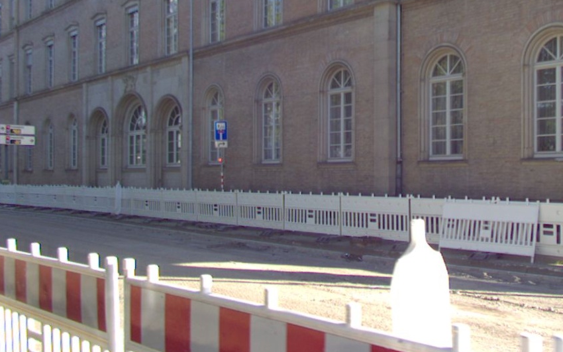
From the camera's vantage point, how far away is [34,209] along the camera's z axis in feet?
111

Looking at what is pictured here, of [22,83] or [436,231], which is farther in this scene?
[22,83]

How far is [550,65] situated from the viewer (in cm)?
1402

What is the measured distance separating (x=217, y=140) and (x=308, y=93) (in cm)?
402

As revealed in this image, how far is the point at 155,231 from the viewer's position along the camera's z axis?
2110cm

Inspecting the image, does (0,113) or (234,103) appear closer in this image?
(234,103)

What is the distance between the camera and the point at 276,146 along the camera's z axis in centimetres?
2143

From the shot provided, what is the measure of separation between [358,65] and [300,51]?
264 cm

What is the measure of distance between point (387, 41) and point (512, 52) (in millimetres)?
3571

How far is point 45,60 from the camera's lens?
37.3m

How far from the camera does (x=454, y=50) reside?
1586 cm

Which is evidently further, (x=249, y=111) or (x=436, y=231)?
(x=249, y=111)

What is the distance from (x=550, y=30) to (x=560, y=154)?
2.61m

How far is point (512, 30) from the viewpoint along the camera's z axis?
14.5 metres

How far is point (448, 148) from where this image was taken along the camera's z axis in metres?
16.3

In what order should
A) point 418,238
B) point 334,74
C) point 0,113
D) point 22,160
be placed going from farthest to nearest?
point 0,113
point 22,160
point 334,74
point 418,238

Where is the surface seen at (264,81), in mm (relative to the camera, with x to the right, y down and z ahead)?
(-522, -2956, 21470)

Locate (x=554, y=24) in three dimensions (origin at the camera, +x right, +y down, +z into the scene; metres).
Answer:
(5.87, -3.17, 13.72)

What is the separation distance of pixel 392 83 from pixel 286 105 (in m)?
4.39

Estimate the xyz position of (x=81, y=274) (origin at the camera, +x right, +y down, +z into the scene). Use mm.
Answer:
(-3368, 1615, 11565)

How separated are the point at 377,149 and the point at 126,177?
625 inches

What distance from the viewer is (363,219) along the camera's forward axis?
1776 centimetres

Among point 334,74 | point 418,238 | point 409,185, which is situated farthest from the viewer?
point 334,74
